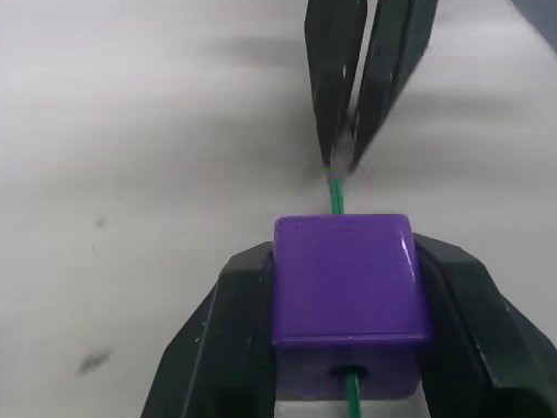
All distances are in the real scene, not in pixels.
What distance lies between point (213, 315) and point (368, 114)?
0.073 m

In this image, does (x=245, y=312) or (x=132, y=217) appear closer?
(x=245, y=312)

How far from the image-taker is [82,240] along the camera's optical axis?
0.408ft

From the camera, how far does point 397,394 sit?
0.287ft

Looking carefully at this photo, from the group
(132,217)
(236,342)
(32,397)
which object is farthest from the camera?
(132,217)

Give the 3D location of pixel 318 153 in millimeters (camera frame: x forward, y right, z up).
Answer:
(138, 13, 18)

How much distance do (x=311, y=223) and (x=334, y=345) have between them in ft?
0.087

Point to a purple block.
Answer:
(351, 285)

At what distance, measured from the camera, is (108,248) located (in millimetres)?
122

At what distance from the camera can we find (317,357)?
7.5 centimetres

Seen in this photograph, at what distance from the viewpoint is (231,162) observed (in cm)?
13.9

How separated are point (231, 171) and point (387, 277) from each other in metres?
0.071

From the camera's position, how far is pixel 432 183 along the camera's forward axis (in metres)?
0.127

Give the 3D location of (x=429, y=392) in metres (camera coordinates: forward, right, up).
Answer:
(0.076, 0.027, -0.033)

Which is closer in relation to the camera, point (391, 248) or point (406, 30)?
point (391, 248)

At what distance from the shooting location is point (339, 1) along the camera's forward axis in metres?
0.116

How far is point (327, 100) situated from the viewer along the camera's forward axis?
0.119 meters

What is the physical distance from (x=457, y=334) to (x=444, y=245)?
2.6cm
